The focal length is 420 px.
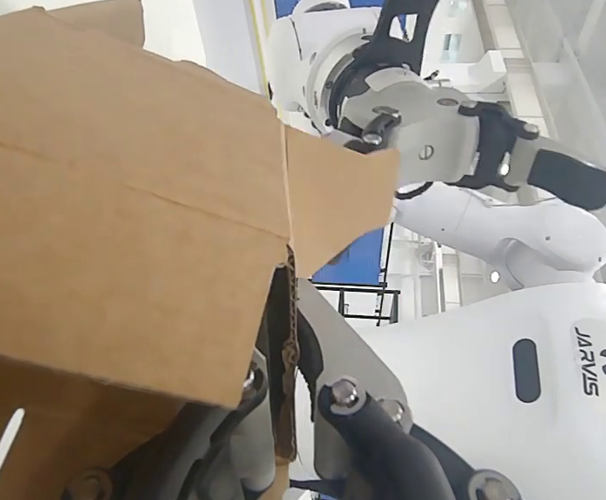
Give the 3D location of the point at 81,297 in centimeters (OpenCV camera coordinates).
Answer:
(-3.5, 0.7, 6.4)

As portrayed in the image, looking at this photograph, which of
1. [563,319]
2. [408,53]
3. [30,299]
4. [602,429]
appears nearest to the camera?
[30,299]

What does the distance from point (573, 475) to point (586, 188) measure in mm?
299

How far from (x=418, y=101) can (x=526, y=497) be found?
1.220 ft

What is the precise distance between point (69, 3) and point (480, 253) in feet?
1.849

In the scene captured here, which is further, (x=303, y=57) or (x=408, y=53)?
(x=303, y=57)

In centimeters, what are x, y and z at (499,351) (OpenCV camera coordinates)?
(21.3, 11.0, 44.4)

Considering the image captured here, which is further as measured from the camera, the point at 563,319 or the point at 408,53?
the point at 563,319

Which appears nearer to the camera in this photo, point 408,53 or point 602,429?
point 408,53

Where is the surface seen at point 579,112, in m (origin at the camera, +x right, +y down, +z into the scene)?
(3.316, -1.652, 5.068)

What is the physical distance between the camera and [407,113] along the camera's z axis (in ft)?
0.742

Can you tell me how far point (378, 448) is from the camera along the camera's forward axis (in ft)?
0.244

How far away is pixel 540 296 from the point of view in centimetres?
47.2

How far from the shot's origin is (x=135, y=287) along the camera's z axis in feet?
0.221

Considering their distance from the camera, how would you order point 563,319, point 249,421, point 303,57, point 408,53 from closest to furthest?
point 249,421, point 408,53, point 303,57, point 563,319

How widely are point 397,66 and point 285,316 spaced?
0.226 m

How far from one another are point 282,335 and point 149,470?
0.045 meters

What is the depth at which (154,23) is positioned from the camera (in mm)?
525

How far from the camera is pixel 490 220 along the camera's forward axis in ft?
1.884

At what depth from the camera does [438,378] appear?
45.6cm

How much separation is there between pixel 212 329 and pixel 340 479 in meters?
0.045

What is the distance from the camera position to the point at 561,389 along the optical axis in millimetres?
379

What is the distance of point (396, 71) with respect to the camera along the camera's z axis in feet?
0.851
